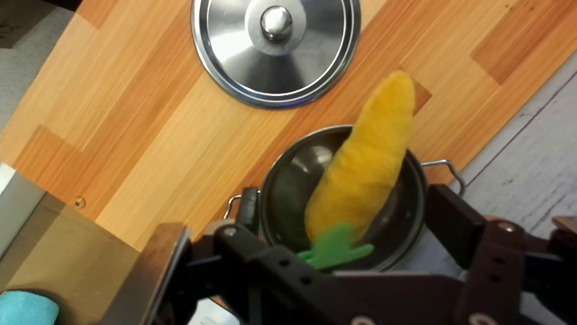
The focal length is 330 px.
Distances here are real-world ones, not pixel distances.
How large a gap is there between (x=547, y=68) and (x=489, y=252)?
163mm

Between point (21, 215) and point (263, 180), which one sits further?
point (21, 215)

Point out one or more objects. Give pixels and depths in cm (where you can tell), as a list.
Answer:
- metal lid [235, 49]: 19.1 cm
- carrot [364, 163]
- small round silver pan [288, 188]: 20.4 cm

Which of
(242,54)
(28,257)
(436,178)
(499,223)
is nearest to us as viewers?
(499,223)

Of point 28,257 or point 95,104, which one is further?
point 28,257

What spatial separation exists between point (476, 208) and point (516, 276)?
114mm

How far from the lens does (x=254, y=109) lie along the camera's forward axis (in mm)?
200

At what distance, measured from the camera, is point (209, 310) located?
250 millimetres

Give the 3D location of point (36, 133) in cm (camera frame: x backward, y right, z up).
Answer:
(-20.2, -15.4, 1.8)

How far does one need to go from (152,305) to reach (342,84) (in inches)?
6.20

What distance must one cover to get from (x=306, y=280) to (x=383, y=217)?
0.13 metres

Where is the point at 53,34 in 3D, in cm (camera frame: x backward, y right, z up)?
(-69.7, -49.4, 27.2)

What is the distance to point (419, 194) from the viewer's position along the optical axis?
0.19 m

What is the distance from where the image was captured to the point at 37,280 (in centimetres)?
31.5

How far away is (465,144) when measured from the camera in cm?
20.8

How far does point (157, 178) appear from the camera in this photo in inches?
8.24

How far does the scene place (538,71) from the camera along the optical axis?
7.83 inches

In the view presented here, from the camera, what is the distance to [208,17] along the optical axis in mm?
187
